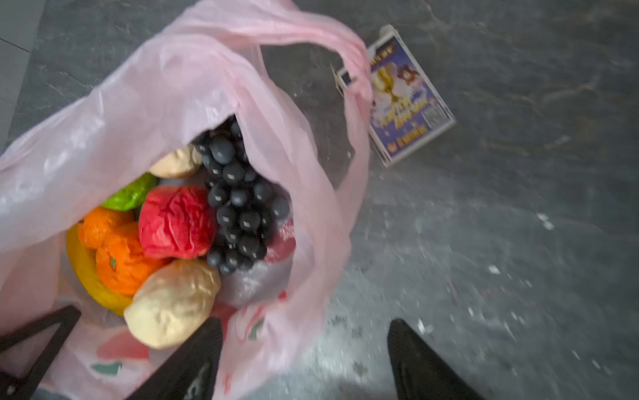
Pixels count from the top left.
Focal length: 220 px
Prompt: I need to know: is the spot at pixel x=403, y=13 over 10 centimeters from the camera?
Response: Yes.

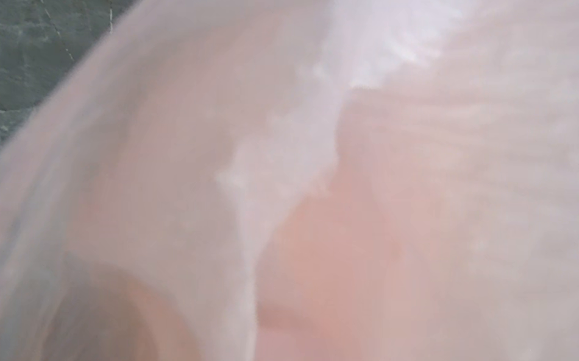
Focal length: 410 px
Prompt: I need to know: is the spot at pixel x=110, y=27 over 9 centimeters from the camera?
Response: Yes.

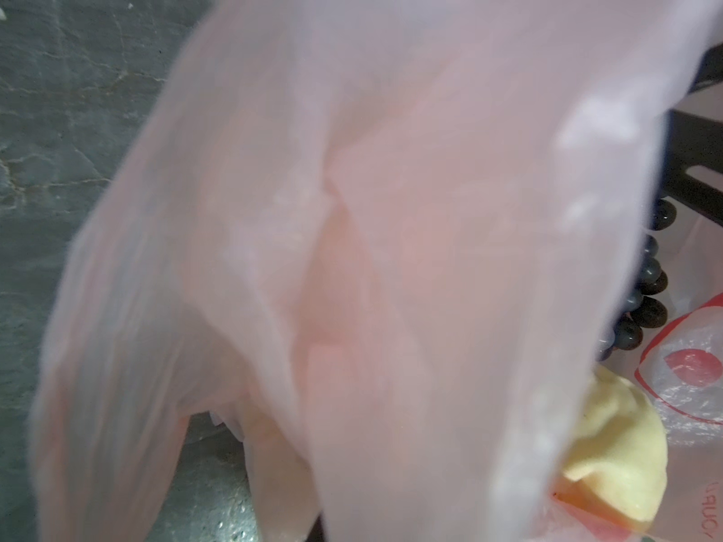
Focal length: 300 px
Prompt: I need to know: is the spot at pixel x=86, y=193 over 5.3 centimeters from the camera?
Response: Yes.

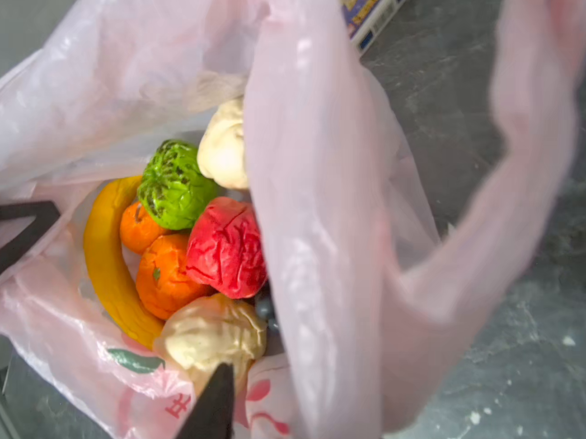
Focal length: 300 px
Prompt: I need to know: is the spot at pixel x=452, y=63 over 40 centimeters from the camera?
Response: No.

